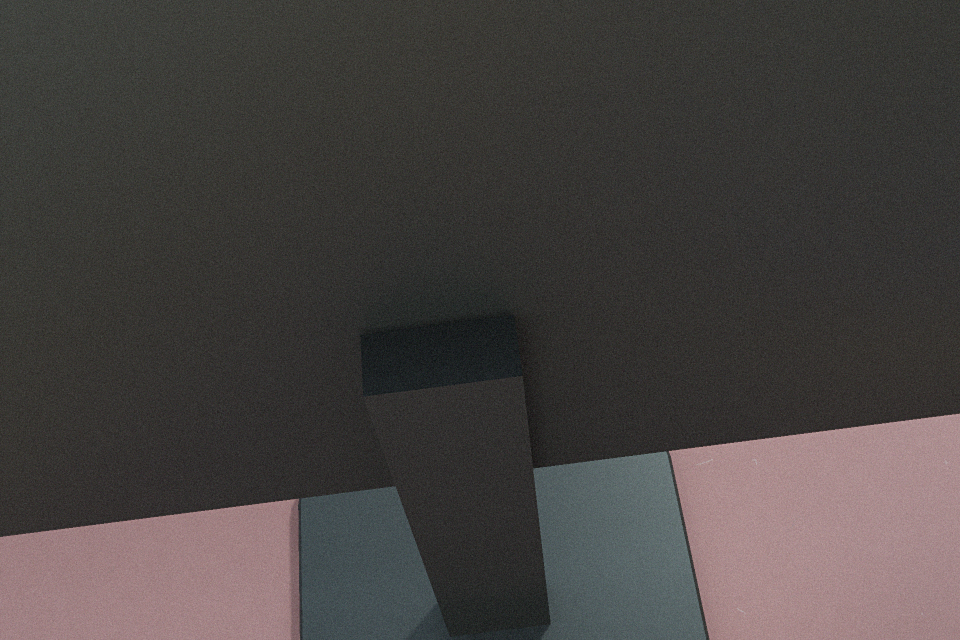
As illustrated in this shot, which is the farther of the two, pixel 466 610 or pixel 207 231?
pixel 466 610

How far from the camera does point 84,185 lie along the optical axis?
0.326 meters

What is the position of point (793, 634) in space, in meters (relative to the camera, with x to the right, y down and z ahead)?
(0.168, 0.169, 0.610)

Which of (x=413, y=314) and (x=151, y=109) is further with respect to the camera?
(x=413, y=314)

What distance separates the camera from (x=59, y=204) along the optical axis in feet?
1.087

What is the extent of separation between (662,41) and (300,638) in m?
0.433

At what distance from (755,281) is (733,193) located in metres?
0.054

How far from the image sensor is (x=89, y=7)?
0.896ft

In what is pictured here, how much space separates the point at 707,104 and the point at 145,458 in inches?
10.81

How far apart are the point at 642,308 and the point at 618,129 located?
9.7cm

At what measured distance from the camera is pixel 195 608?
647mm

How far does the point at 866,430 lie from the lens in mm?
670

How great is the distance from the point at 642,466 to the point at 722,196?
325mm

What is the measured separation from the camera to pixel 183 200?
0.335 meters

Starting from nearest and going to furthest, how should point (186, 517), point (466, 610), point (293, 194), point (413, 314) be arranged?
point (293, 194) → point (413, 314) → point (466, 610) → point (186, 517)

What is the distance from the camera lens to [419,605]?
627 mm

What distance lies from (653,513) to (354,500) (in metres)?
0.173

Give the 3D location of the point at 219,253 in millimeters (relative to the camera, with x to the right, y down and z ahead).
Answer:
(-82, -21, 358)

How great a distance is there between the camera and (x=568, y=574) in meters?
0.629

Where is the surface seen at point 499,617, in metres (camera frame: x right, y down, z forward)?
(0.010, 0.156, 0.597)

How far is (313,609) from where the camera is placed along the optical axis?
63.1 cm

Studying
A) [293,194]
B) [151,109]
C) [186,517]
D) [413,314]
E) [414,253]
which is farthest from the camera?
[186,517]

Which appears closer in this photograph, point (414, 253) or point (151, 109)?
point (151, 109)
